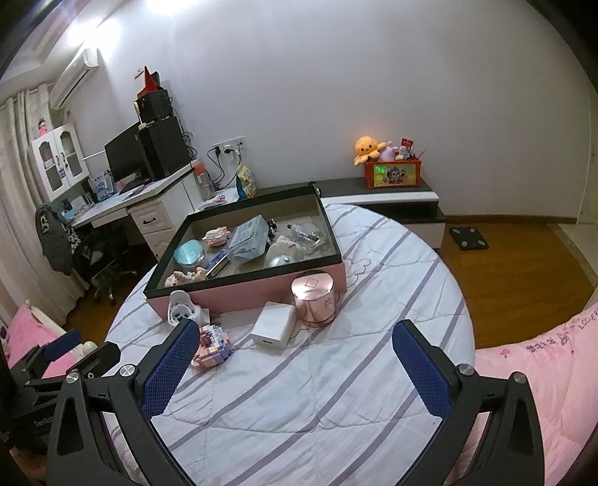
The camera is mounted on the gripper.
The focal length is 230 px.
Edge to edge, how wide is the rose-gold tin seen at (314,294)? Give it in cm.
4.3cm
